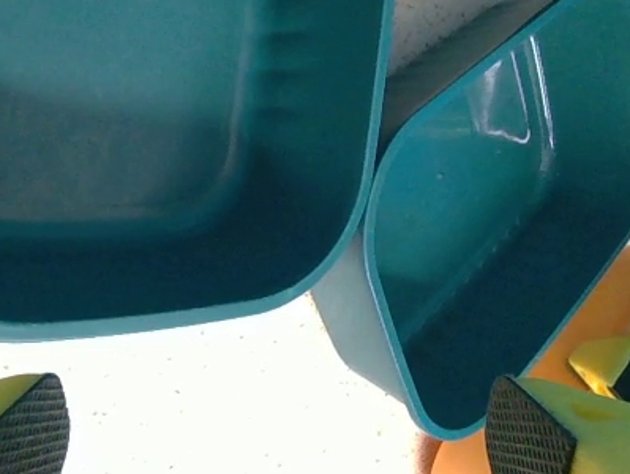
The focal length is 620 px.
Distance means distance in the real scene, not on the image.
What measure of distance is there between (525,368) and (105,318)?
237mm

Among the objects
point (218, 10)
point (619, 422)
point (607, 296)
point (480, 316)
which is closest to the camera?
point (619, 422)

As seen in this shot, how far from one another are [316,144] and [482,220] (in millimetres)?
192

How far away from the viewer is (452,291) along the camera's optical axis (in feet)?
1.25

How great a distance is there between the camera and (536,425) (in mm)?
82

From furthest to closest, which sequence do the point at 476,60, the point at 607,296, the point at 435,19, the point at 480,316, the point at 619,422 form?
the point at 607,296
the point at 480,316
the point at 435,19
the point at 476,60
the point at 619,422

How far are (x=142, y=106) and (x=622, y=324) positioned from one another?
0.994 ft

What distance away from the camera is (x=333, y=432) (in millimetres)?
340

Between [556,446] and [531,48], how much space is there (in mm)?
353

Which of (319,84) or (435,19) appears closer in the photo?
(319,84)

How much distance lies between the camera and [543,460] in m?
0.08

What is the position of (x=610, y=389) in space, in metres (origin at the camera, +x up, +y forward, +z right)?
(-0.078, 0.338, 0.152)

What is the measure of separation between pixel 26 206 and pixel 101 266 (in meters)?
0.03

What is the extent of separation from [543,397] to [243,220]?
175 millimetres

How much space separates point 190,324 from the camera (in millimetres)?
182

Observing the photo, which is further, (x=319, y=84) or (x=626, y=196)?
(x=626, y=196)

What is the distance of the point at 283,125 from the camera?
0.24 m

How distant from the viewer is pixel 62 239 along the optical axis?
21.0 centimetres

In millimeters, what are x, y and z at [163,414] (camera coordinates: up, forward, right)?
(-75, 262, -64)

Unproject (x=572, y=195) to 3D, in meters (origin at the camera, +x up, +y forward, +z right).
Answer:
(0.028, 0.419, 0.170)

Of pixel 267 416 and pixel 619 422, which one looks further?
pixel 267 416

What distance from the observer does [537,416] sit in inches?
3.22

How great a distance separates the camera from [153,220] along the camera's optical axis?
0.23 metres
